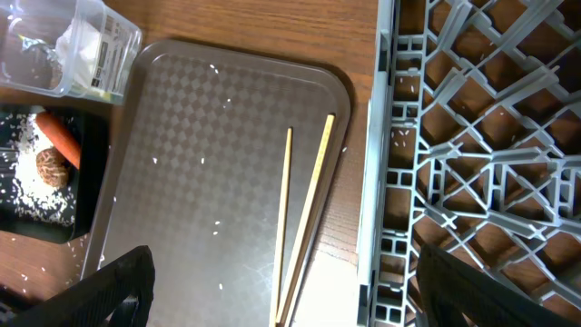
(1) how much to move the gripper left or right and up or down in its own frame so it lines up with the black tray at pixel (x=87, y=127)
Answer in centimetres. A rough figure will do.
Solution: left 28 centimetres, down 5 centimetres
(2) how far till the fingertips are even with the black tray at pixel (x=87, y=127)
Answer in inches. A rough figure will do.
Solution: about 12 inches
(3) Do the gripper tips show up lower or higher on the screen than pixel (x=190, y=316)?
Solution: higher
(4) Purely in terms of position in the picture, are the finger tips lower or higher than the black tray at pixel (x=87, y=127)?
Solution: lower
